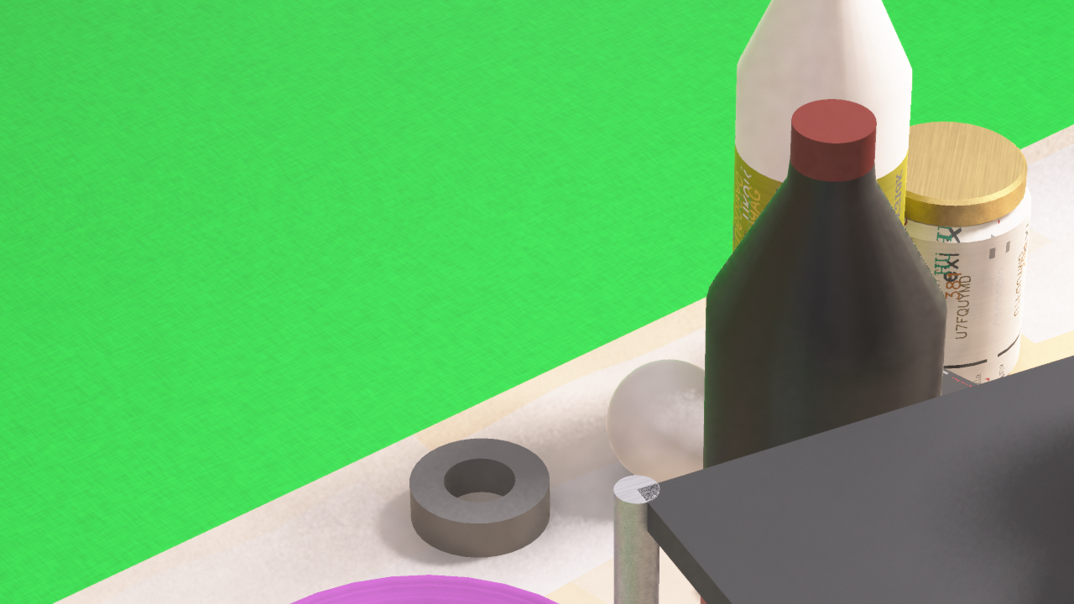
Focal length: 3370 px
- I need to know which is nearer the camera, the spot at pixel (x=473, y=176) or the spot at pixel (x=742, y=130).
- The spot at pixel (x=742, y=130)
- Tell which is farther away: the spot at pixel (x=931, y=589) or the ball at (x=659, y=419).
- The ball at (x=659, y=419)
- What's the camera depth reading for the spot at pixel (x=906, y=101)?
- 4.8 ft
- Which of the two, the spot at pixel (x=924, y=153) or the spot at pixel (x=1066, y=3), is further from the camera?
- The spot at pixel (x=1066, y=3)
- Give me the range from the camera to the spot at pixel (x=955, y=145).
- 5.1 ft
